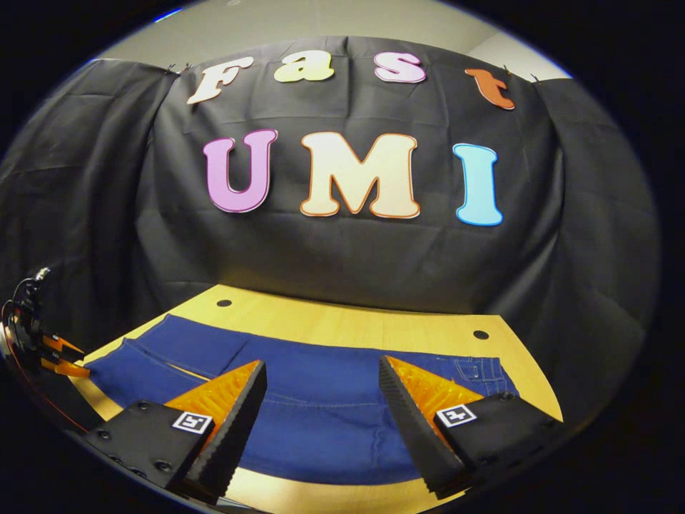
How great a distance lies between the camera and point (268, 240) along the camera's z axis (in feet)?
2.26

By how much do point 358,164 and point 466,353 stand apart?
66.9 cm

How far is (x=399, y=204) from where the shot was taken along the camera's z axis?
655 mm

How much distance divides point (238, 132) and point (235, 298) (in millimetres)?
647

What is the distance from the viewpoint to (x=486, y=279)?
0.68 metres

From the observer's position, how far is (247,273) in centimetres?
74.7

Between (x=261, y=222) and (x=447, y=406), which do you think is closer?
(x=447, y=406)

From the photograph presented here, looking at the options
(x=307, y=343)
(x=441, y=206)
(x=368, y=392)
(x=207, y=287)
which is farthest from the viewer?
(x=207, y=287)

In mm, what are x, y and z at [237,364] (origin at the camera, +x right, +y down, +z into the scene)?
(-222, 264, 409)

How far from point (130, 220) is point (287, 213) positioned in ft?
2.14

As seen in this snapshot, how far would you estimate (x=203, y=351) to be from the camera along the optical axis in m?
0.43

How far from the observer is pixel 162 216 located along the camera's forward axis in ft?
2.15

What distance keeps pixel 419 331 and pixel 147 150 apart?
122.6 cm

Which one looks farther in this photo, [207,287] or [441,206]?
[207,287]

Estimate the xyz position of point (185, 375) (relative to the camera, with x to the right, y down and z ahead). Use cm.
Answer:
(-31.8, 28.1, 33.3)

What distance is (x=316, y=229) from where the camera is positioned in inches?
26.66

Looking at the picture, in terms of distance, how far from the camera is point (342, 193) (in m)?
0.65

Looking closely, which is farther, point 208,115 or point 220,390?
point 208,115

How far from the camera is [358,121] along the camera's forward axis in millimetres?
614

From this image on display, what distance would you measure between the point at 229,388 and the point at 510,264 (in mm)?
883

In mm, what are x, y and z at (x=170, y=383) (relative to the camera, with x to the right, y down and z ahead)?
(-339, 289, 296)

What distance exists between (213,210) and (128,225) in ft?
1.30

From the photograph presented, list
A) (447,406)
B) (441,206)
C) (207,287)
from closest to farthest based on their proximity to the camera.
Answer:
(447,406) → (441,206) → (207,287)
